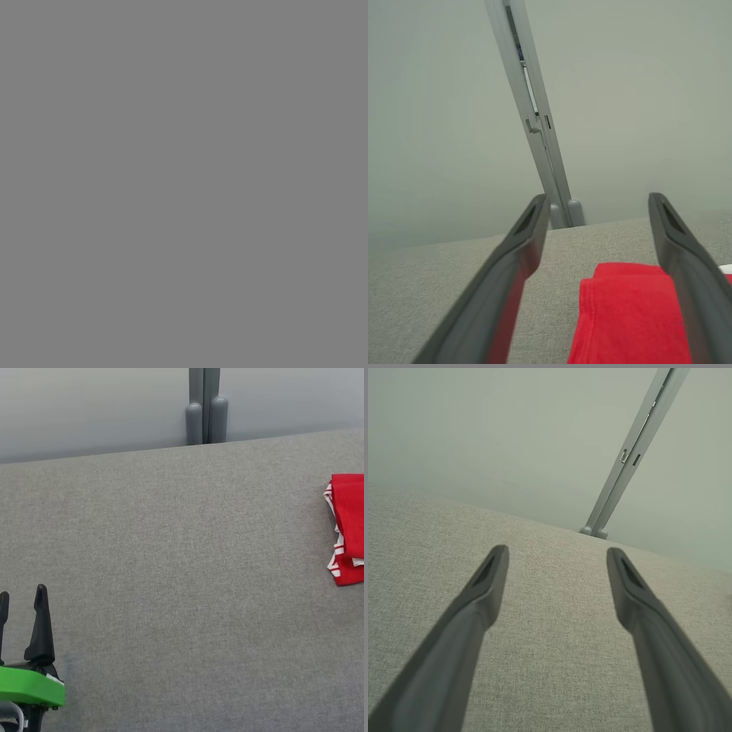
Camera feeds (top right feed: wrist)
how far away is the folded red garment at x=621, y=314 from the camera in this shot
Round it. approximately 21 cm
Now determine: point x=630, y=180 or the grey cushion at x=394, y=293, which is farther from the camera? point x=630, y=180
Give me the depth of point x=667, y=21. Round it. approximately 45 cm
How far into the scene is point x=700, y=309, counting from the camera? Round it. approximately 6 cm
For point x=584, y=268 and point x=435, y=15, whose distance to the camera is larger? point x=435, y=15
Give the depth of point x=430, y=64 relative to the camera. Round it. approximately 54 cm
